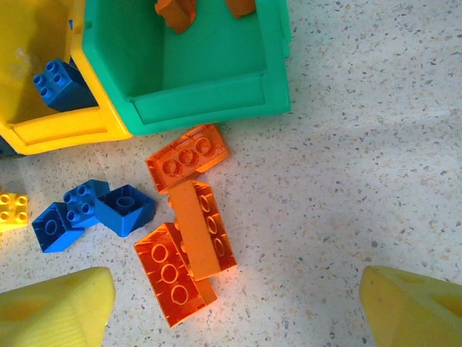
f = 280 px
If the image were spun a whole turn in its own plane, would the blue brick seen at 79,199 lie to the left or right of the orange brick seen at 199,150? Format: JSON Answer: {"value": "left"}
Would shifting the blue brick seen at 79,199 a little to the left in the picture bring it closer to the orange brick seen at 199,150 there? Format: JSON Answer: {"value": "no"}
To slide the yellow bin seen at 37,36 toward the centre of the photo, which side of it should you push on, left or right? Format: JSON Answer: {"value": "left"}
